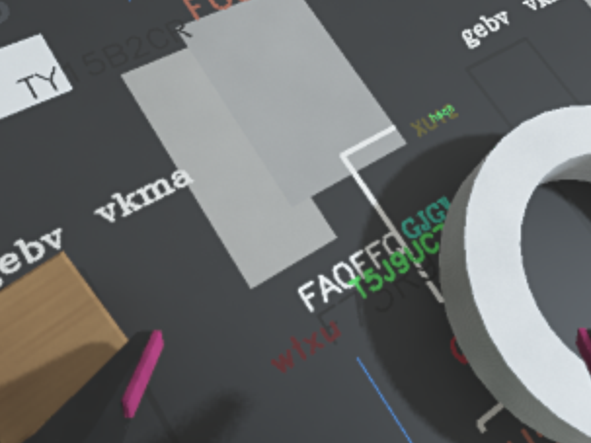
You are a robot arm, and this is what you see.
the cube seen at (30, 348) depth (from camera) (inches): 6.3
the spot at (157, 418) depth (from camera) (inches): 7.4
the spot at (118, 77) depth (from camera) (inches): 8.7
